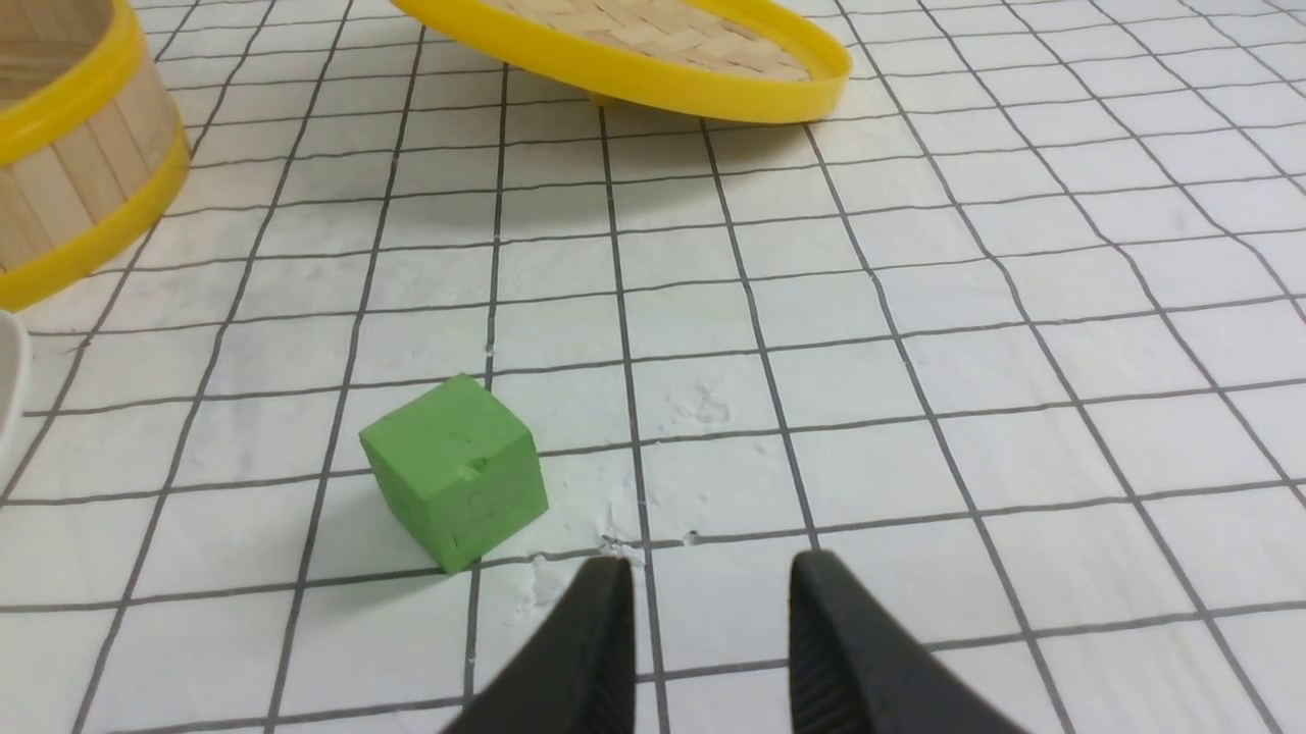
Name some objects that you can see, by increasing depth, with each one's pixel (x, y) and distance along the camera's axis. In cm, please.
1. green cube: [455, 467], 24.0 cm
2. white bowl: [14, 341], 29.6 cm
3. yellow oval tray: [756, 61], 47.2 cm

